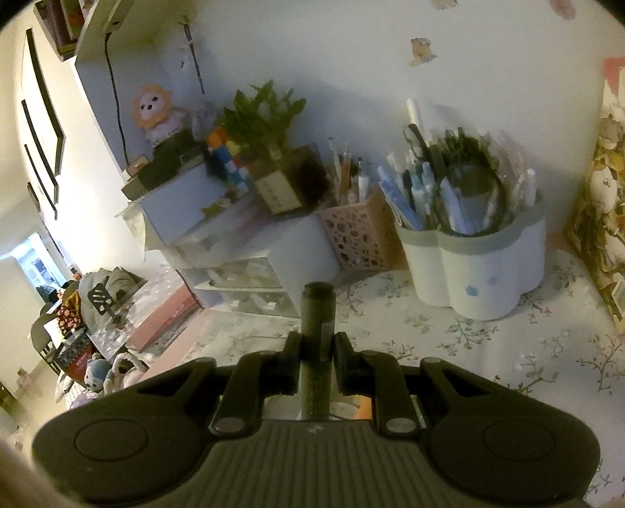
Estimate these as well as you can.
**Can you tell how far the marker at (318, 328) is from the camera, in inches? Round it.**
5 inches.

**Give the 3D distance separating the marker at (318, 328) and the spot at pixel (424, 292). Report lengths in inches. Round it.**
7 inches.

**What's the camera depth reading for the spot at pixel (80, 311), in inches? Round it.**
79 inches.

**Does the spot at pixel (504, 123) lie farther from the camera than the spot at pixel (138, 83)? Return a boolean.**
False

